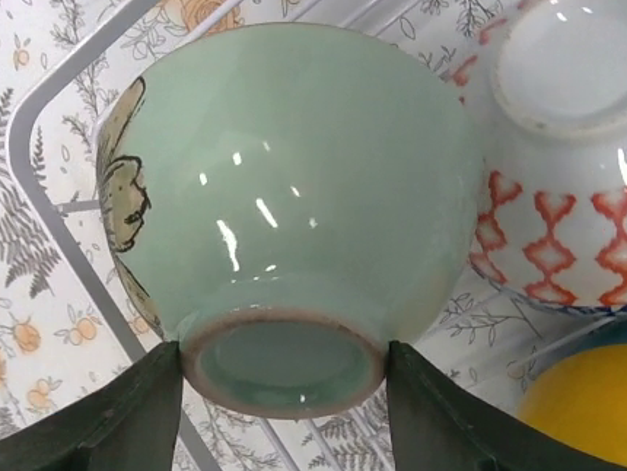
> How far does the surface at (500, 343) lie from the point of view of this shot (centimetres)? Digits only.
26.5
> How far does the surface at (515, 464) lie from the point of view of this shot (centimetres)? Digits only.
7.2
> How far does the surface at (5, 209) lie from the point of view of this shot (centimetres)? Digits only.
33.1
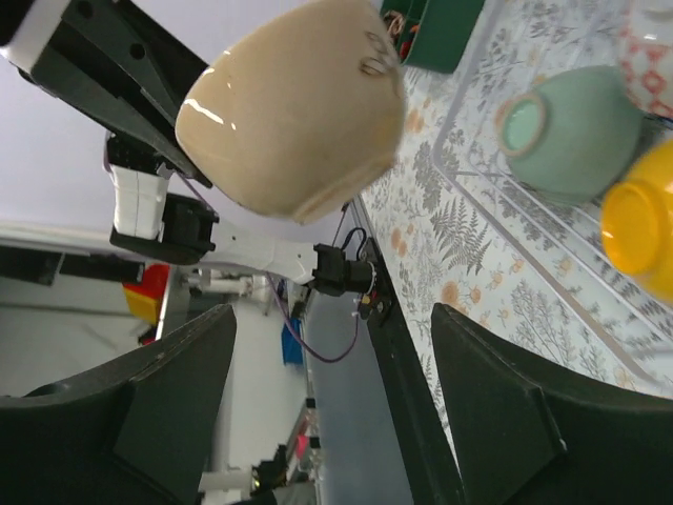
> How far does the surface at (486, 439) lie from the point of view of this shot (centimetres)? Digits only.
9.5
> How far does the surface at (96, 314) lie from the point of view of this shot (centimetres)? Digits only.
325.1
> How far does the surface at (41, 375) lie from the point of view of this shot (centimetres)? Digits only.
281.6
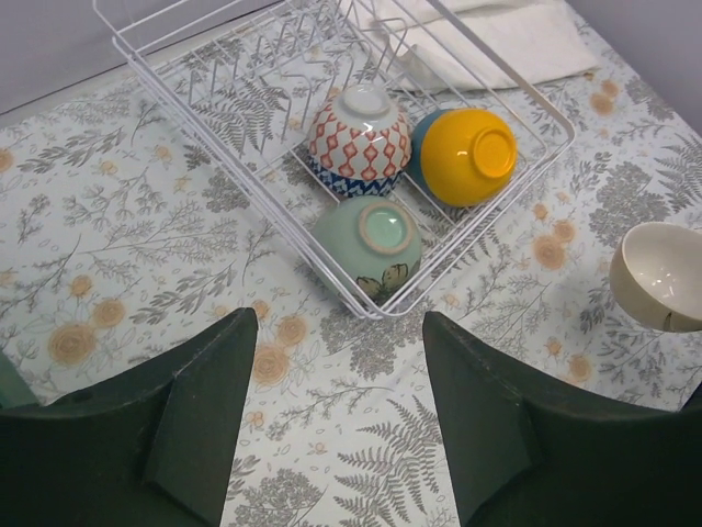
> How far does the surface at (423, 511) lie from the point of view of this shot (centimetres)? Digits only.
41.0
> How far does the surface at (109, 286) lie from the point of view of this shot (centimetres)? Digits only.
42.0
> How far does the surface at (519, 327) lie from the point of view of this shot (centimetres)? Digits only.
49.2
